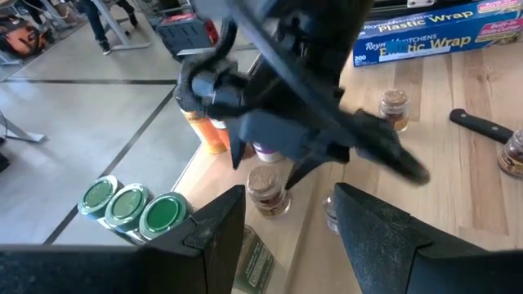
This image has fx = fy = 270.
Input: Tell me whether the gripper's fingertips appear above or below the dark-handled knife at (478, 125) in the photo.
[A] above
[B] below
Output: B
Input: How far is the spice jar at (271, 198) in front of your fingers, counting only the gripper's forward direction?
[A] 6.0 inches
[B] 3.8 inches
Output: A
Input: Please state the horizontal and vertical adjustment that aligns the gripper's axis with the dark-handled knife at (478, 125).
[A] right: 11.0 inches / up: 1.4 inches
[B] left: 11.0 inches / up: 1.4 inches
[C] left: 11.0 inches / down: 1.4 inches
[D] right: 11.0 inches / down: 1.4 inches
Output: D
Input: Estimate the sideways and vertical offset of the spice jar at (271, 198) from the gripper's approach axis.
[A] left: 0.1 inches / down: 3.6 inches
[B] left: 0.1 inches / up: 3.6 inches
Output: A
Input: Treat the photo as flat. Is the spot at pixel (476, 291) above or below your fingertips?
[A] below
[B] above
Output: A
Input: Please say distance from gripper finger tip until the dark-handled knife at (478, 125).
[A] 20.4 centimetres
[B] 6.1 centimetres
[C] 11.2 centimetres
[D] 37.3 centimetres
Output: D
